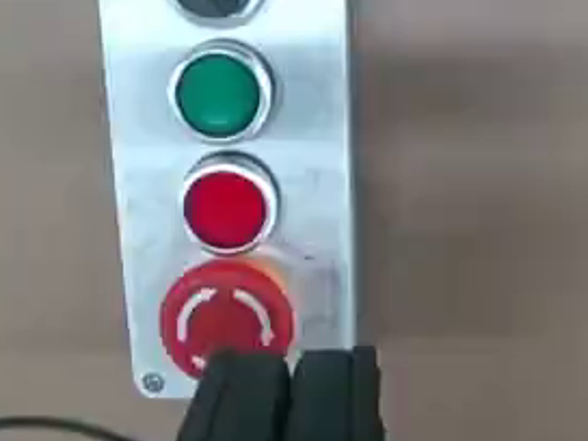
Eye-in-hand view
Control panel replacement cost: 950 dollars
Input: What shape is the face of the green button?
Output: Round, like a circle
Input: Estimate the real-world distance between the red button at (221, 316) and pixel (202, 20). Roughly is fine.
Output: 8 cm
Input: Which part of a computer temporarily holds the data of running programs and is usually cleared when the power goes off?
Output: The RAM, or random-access memory, holds that data temporarily.
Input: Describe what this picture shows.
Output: Black gripper fingers reach toward the lower end of a silvery control box with coloured push buttons, which rests against a plain brownish surface.
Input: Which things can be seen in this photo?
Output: A metallic control box with several push buttons, a dark cable, black gripper fingers and a brown surface are in view.
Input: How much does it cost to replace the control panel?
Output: Replacing the control panel costs 950 dollars.
